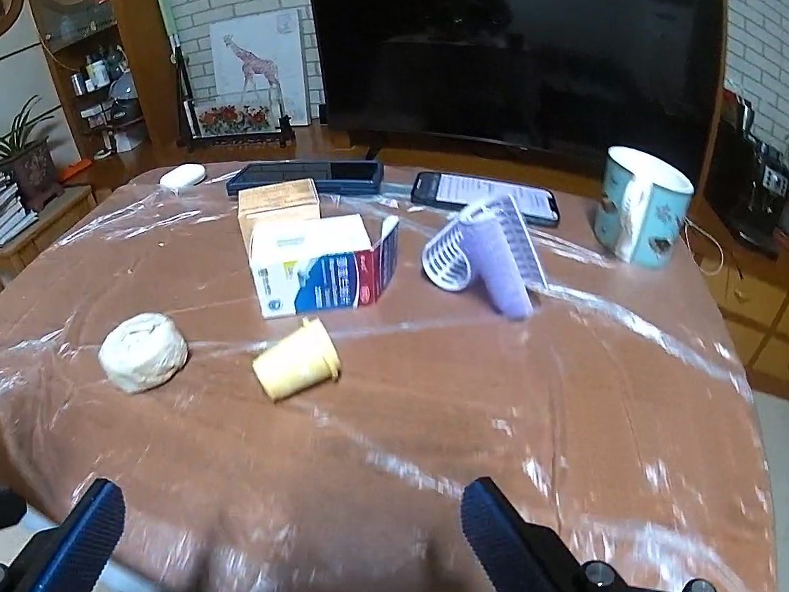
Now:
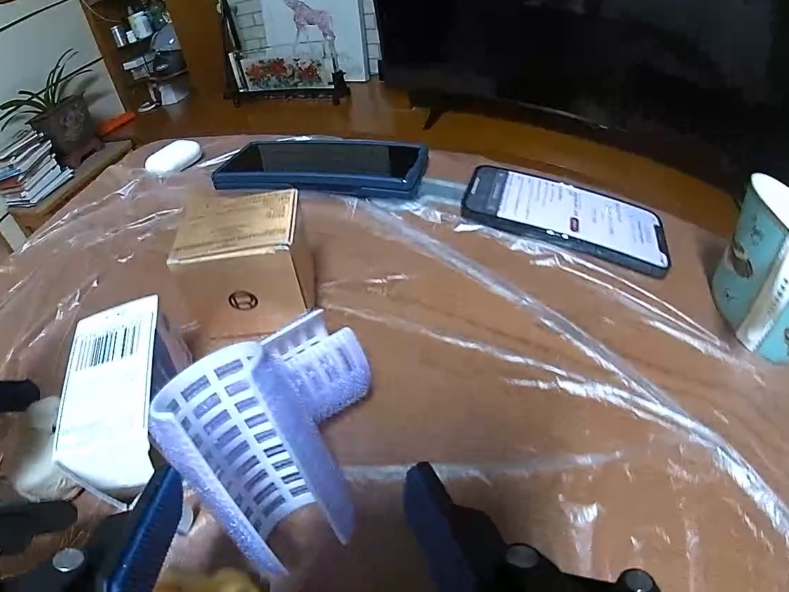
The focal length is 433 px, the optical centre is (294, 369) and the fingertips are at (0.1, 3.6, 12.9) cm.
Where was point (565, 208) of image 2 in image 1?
[483, 192]
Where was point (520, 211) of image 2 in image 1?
[452, 196]
